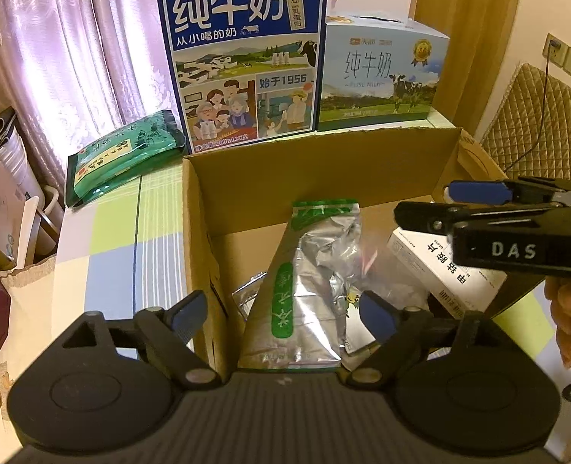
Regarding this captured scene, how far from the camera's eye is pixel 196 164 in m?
0.252

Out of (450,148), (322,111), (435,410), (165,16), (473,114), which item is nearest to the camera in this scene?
(435,410)

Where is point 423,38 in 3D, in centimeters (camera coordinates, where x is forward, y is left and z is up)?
(37.9, -24.8, 34.6)

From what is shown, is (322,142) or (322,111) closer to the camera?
(322,142)

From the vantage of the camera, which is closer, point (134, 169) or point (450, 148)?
point (450, 148)

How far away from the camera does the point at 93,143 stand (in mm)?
423

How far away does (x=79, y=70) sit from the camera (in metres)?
0.855

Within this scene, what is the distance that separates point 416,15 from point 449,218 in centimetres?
63.2

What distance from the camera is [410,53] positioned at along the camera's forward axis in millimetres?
401

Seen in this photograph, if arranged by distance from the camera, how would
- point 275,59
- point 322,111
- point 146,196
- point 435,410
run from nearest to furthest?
point 435,410, point 275,59, point 146,196, point 322,111

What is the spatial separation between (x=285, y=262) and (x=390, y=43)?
1.338 feet

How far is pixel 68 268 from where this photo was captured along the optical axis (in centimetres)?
31.2

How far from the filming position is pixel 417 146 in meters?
0.305

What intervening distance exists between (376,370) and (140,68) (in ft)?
4.538

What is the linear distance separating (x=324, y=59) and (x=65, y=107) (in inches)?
50.37

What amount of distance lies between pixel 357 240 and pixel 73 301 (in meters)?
0.356

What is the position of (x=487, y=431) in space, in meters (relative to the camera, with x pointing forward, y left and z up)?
(0.035, -0.040, -0.040)

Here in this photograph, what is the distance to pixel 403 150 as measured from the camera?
1.005 feet

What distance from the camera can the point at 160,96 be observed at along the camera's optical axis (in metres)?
1.146

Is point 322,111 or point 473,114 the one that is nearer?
point 322,111

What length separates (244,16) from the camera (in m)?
0.291

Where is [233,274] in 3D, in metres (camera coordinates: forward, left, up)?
(0.322, 0.060, -0.048)

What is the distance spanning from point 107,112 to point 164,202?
1093 mm
